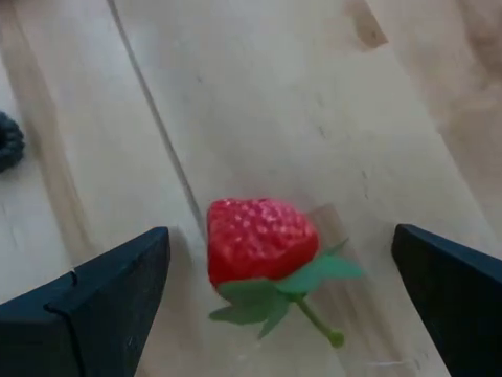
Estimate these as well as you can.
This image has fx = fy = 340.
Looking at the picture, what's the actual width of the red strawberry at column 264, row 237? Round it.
Close to 3 cm.

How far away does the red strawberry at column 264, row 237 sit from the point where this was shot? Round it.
Estimated at 9 cm.

